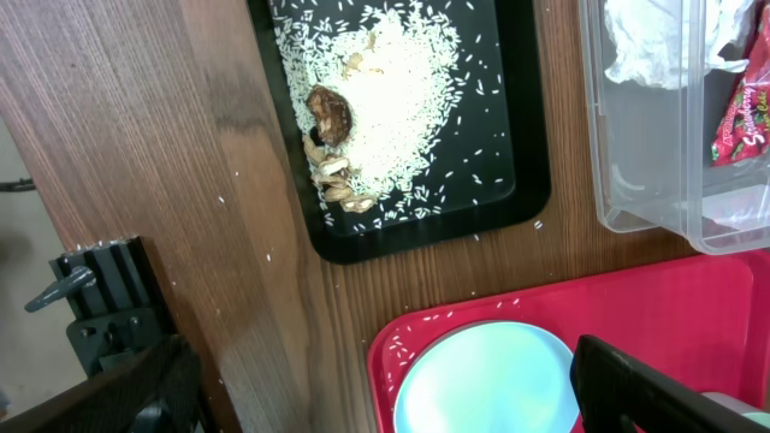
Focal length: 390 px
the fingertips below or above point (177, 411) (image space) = above
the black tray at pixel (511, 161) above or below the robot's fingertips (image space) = above
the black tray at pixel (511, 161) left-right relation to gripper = right
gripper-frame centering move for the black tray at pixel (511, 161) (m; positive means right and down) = 0.108, 0.032
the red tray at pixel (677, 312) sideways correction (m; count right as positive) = 0.301
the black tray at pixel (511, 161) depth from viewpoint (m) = 0.335
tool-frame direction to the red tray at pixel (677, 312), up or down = down
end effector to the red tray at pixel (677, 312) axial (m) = 0.245
